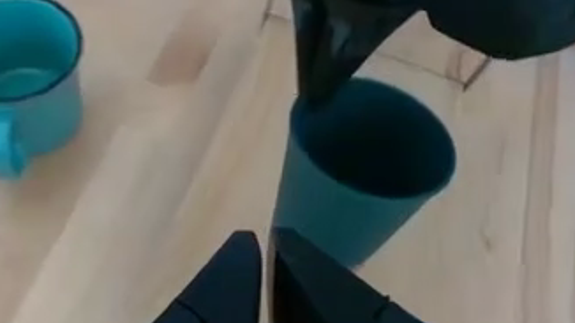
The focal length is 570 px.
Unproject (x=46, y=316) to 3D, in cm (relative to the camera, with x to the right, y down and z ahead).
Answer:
(-18.4, 11.9, 41.2)

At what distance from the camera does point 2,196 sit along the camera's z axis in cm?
45.1

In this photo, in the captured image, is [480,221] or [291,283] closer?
[291,283]

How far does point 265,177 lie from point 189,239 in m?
0.084

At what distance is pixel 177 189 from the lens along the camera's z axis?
495 millimetres

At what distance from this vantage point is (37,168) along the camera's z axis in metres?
0.472

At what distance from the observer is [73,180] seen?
0.475 meters

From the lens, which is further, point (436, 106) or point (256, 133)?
point (436, 106)

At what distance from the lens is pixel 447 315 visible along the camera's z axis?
0.496 meters

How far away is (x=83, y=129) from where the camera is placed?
503 millimetres

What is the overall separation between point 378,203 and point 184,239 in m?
0.199

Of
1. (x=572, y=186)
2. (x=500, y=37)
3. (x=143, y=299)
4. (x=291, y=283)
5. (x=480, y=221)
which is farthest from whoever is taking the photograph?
(x=572, y=186)

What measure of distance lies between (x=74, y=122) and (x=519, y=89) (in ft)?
1.535

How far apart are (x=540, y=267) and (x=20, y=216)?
45.6 centimetres

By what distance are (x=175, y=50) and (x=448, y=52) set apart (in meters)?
0.302

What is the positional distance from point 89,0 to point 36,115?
0.214 metres

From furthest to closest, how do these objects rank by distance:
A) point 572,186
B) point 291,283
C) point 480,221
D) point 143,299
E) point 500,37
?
point 572,186 > point 480,221 > point 143,299 > point 500,37 > point 291,283

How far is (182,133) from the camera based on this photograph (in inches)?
20.68

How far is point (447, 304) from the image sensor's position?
50.1cm

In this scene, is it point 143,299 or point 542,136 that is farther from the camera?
point 542,136

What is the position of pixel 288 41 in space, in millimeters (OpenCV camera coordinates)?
(-2, -115, 557)

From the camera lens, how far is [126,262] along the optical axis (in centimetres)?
45.0

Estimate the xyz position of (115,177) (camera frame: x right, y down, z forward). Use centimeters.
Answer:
(-15.2, 1.4, 48.6)
